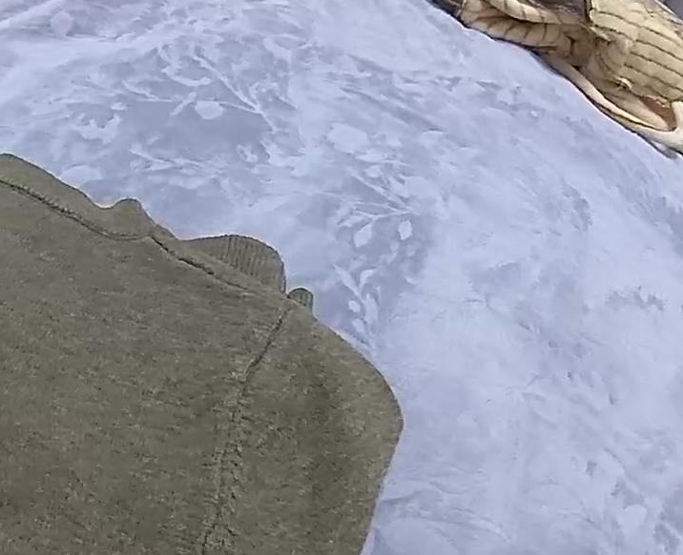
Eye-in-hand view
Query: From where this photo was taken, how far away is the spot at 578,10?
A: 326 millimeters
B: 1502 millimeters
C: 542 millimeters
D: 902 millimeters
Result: C
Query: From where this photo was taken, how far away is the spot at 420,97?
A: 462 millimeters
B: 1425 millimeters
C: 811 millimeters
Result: A
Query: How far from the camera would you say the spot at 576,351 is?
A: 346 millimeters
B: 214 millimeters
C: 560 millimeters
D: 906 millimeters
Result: A
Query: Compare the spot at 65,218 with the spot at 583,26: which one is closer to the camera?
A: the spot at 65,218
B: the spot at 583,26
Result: A
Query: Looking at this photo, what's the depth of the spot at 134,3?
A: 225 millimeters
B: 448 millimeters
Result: B
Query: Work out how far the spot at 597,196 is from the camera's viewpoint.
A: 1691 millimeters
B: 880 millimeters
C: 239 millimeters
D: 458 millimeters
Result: D
